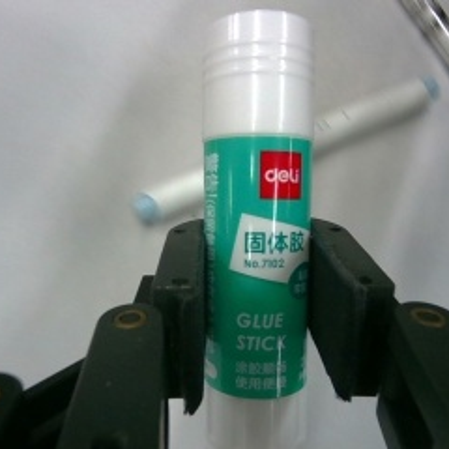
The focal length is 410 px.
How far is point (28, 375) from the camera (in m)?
0.14
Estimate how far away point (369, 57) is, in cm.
19.4
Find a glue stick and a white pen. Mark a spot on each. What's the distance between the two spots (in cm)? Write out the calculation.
Glue stick: pixel (257, 57), depth ≈ 7.0 cm
White pen: pixel (384, 107), depth ≈ 17.4 cm
Gap in the image plane ≈ 6.8 cm
Depth gap = 17.4 − 7.0 = 10.4 cm
Straight-line distance = √(gap in the image plane² + depth gap²) = √(6.8² + 10.4²) = 12.4 cm
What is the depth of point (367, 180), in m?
0.18
